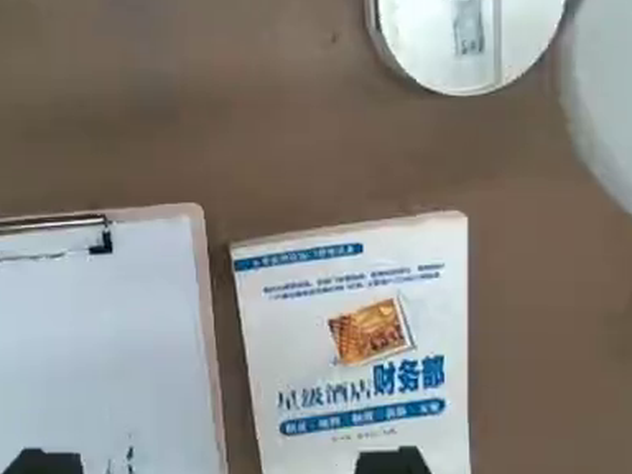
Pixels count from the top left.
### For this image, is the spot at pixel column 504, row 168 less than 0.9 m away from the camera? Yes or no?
yes

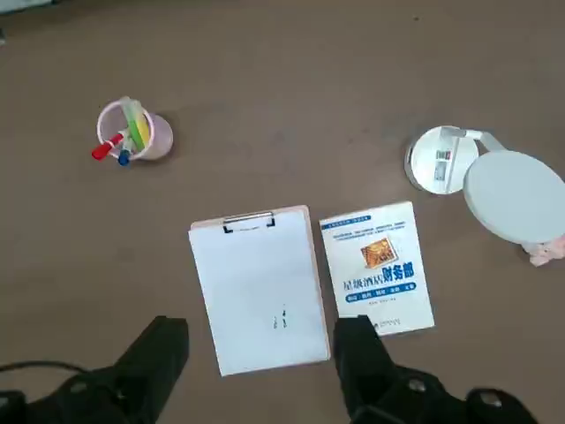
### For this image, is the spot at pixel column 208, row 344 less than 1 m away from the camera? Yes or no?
yes

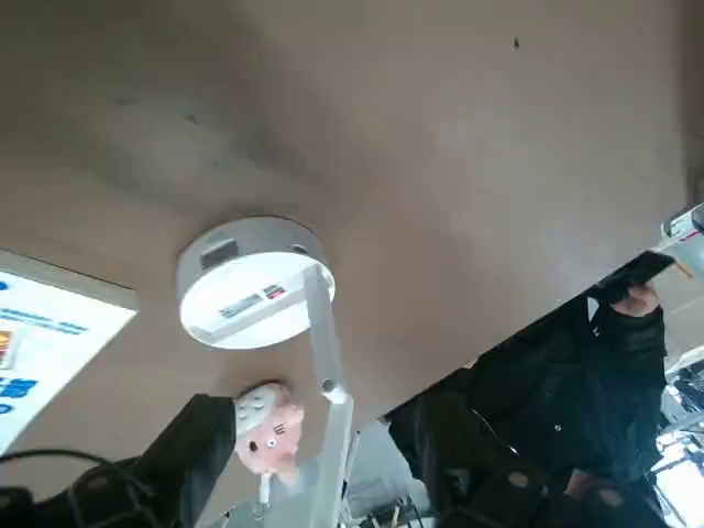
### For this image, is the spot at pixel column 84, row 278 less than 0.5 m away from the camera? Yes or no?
yes

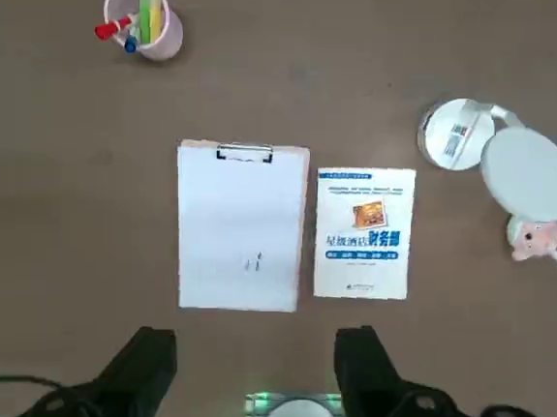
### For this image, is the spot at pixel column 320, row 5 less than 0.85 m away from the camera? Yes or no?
yes

